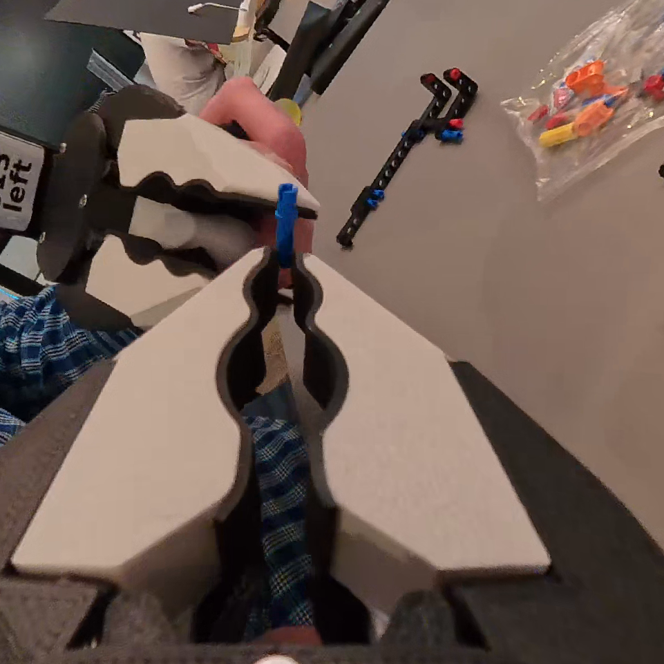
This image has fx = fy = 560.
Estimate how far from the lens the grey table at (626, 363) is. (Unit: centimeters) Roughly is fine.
About 20 cm.
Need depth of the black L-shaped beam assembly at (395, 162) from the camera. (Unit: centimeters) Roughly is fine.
About 39 cm.
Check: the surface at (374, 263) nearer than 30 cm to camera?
Nope.
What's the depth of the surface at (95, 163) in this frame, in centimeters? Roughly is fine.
About 21 cm.
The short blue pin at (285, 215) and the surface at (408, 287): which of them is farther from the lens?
The surface at (408, 287).
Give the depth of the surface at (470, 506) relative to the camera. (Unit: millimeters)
About 74 mm.
